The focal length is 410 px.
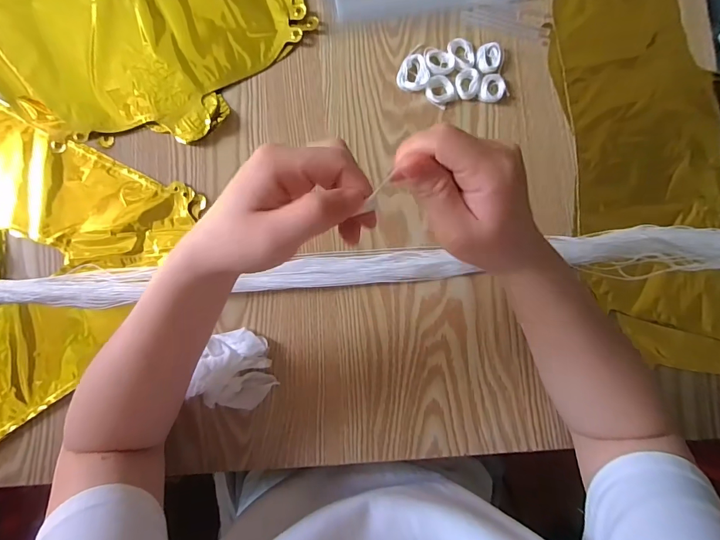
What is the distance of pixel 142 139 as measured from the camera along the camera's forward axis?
390 millimetres

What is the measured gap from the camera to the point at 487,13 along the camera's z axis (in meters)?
0.43

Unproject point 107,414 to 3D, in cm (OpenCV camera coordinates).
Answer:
(-17.7, 10.1, 27.2)

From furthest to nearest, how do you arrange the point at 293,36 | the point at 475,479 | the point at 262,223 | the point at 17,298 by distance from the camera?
the point at 475,479
the point at 293,36
the point at 17,298
the point at 262,223

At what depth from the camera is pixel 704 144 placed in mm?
431

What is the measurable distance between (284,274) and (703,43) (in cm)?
49.1

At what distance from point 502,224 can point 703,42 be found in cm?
41.1

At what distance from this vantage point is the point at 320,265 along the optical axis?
38.4cm

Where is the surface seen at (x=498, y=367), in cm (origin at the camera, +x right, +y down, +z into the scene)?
(13.1, 9.3, 39.8)

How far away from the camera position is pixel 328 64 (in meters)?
0.41

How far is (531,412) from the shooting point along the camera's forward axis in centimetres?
39.7

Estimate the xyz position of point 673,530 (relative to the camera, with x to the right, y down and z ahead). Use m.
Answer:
(0.189, 0.158, 0.261)

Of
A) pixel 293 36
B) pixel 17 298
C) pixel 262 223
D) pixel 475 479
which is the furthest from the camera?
pixel 475 479

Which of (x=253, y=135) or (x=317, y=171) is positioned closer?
(x=317, y=171)

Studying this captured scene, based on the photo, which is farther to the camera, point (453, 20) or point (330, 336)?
point (453, 20)

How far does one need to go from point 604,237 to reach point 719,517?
0.763ft

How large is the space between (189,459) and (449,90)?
436mm

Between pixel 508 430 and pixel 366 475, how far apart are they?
15.0 centimetres

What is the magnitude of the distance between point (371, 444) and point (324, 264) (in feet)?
0.57

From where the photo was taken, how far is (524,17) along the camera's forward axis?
43.1 centimetres

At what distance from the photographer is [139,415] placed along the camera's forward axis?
282 millimetres

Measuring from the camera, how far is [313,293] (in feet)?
1.27

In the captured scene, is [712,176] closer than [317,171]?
No
